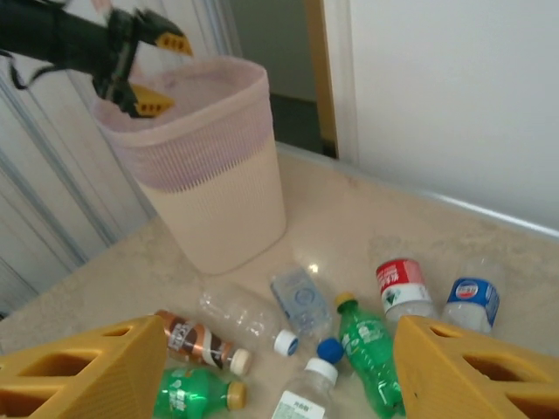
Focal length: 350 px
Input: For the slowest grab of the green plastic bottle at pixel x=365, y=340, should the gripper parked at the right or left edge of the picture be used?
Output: Left.
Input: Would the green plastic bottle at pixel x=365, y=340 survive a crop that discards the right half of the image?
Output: No.
